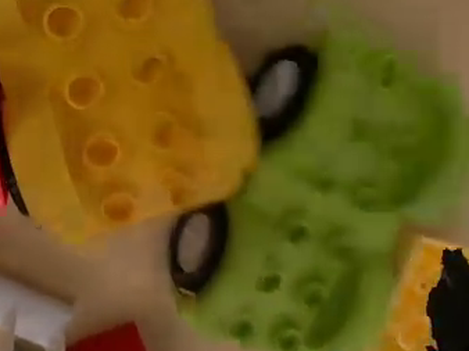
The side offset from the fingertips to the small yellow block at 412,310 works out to 80mm to the right.
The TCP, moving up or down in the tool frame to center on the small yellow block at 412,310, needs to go 64mm down.
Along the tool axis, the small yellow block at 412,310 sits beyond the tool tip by 56mm.
